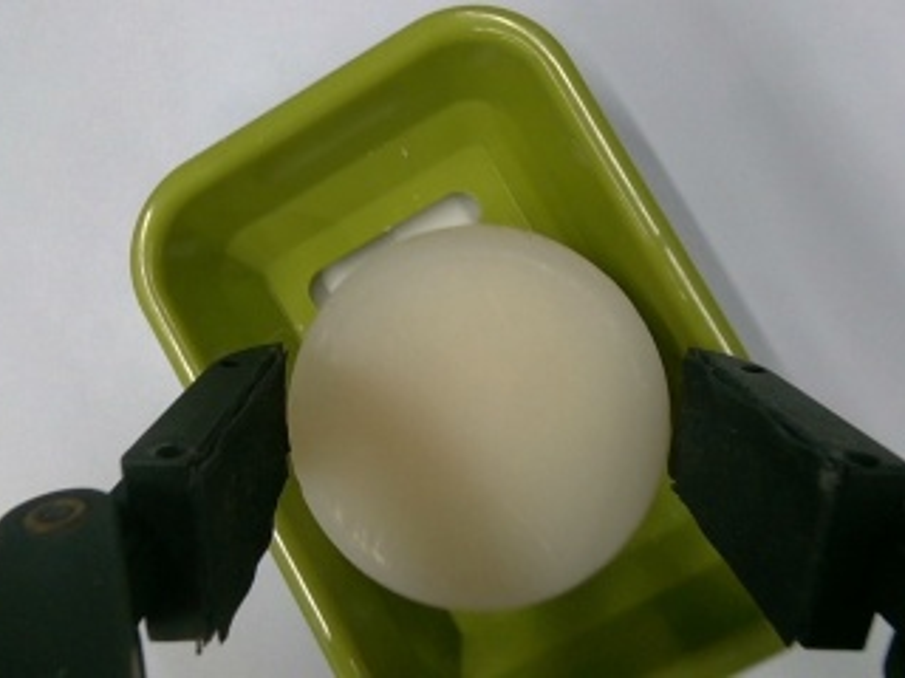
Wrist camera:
Could a parallel gripper set to 12 centimetres close around the smooth cream-white ball? Answer yes or no.
Yes.
I need to know which is nearer the camera, the lime-green tray or the smooth cream-white ball.
smooth cream-white ball
